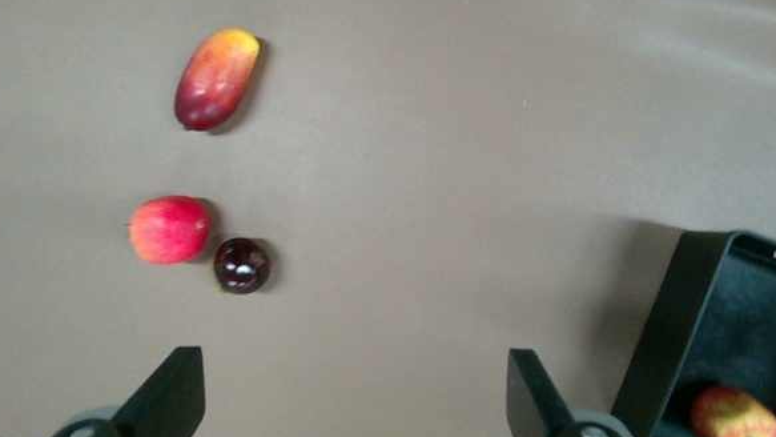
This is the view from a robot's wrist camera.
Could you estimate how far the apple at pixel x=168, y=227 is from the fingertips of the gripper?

421 millimeters

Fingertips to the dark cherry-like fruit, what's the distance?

399 millimeters

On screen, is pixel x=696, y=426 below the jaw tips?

yes

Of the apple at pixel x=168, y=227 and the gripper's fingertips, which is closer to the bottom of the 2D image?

the gripper's fingertips

